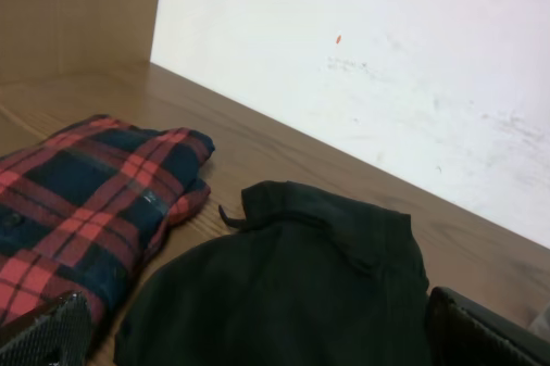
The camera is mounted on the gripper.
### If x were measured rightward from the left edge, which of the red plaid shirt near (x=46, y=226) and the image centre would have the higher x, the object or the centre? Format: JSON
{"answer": "the centre"}

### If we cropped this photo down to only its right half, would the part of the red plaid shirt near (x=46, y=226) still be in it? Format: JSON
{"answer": "no"}

